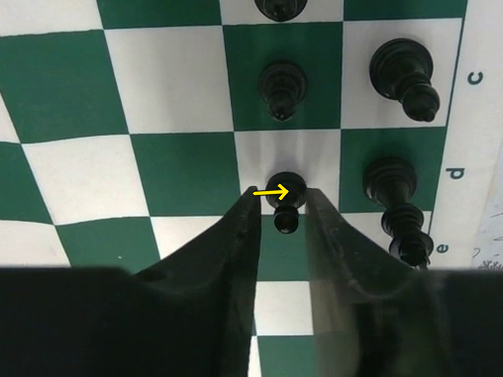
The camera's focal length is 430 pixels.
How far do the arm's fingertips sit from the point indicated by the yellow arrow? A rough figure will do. From the end effector fingertips to the point indicated by the yellow arrow it is 5 millimeters.
